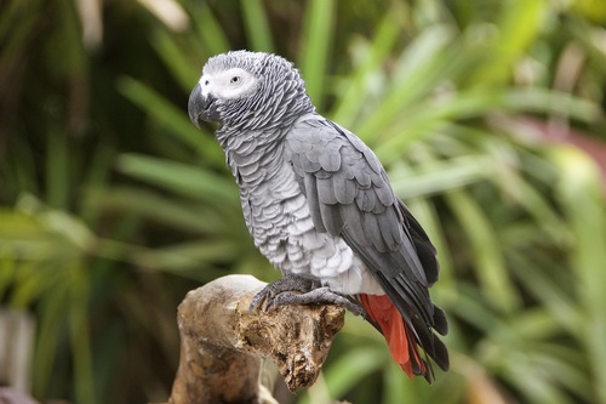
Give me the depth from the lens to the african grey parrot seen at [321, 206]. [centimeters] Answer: 106.2 cm
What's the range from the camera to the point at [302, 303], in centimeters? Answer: 105.2 cm
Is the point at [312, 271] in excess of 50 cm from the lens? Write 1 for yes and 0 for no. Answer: 1
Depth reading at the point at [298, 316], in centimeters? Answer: 104.2 cm
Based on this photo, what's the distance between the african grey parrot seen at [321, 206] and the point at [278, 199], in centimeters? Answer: 3.9 cm
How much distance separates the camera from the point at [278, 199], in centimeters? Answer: 107.7 cm
